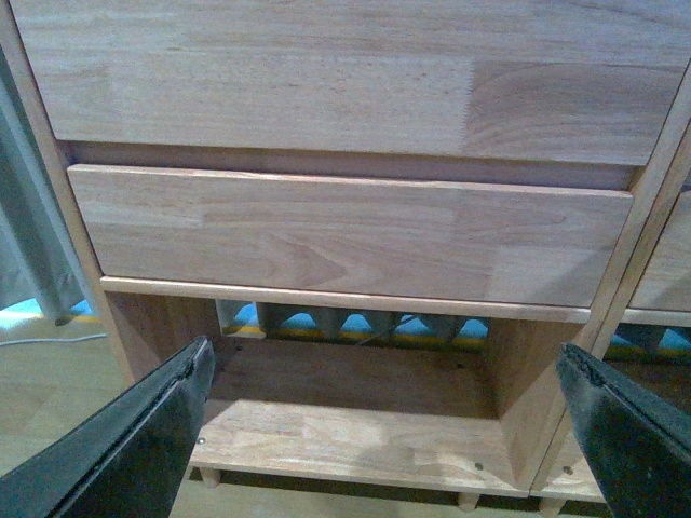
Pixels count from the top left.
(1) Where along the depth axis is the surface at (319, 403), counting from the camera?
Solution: 78.3 cm
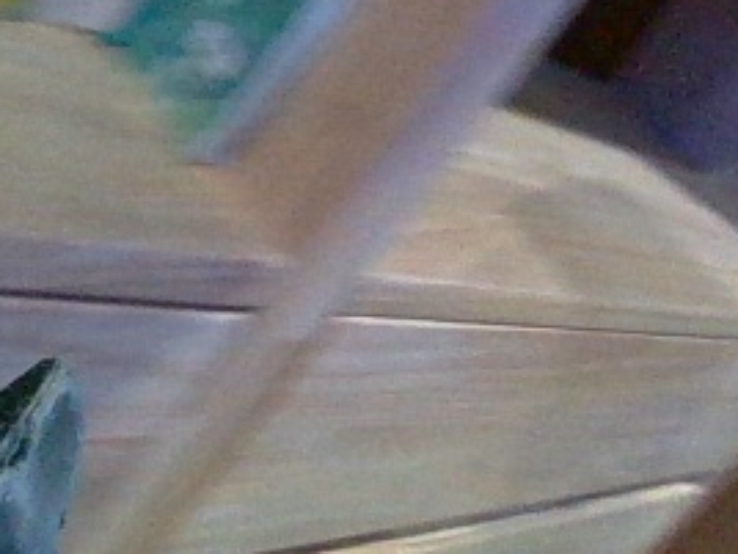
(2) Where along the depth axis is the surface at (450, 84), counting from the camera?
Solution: 28.2 cm
